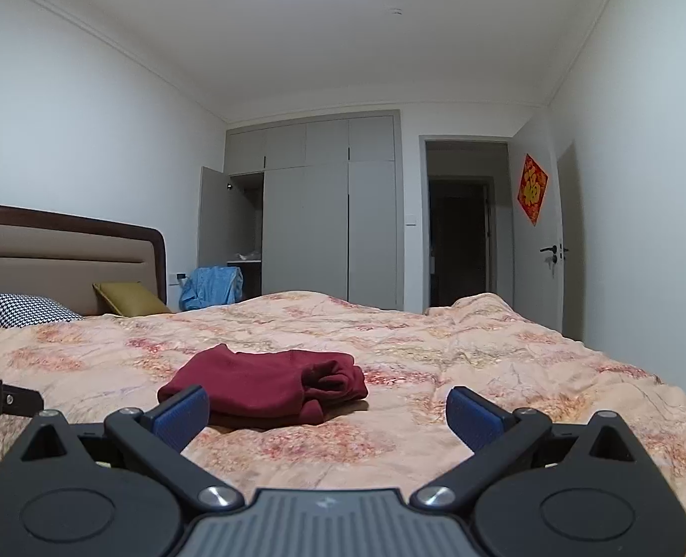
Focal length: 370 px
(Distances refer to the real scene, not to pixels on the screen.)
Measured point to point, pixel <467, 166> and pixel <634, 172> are 258 cm apart.
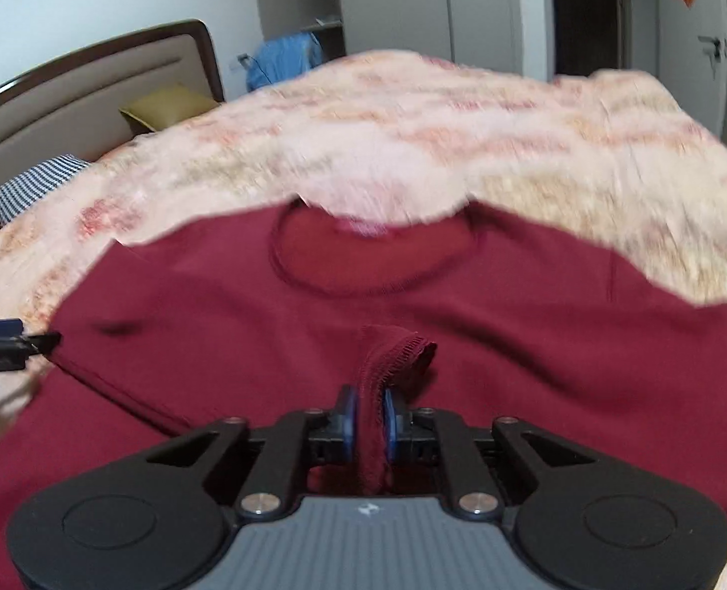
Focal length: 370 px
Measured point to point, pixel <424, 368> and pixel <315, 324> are 8 cm apart.
